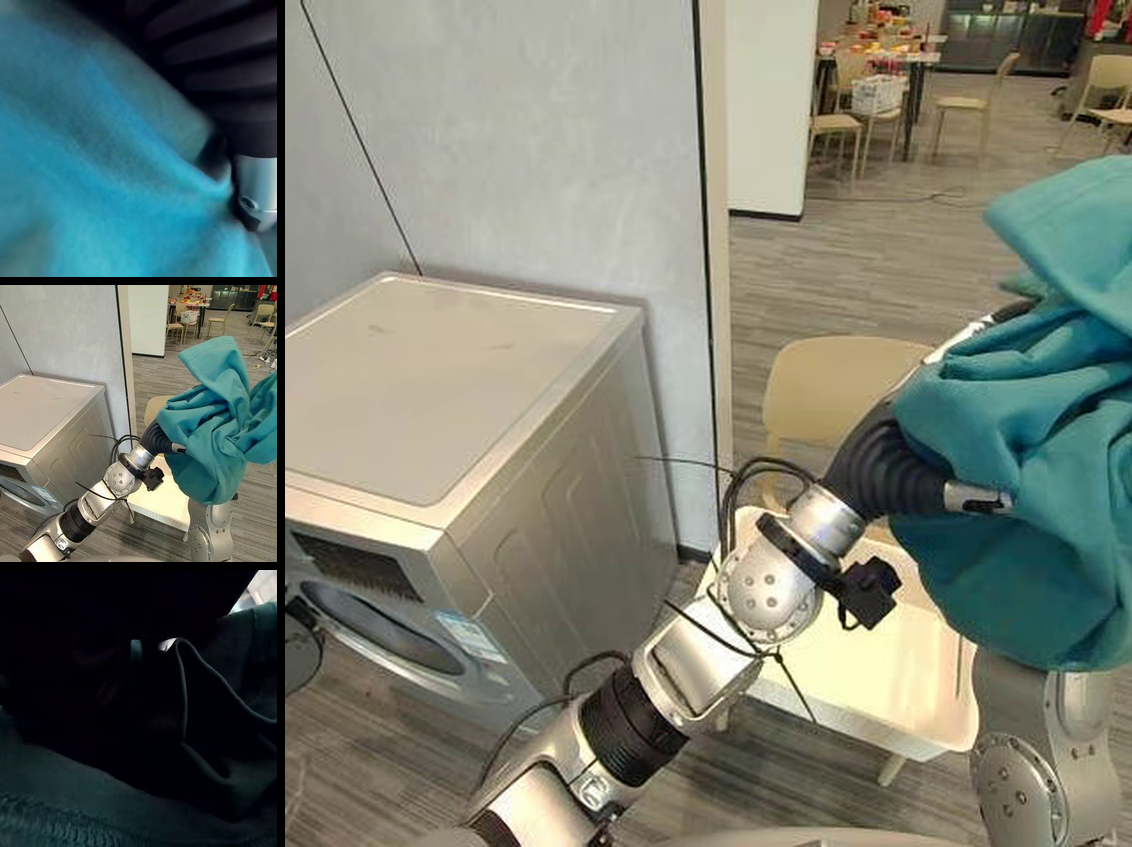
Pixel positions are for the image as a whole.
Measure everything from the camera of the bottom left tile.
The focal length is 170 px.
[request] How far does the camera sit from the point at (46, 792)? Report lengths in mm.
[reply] ~84 mm
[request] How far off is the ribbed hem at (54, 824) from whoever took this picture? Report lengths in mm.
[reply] ~73 mm
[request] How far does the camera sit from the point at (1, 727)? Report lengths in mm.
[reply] ~119 mm
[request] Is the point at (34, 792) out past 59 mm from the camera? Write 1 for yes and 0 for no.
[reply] 1
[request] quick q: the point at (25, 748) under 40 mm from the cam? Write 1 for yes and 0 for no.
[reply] 0
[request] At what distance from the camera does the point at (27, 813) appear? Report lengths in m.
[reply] ~0.070 m
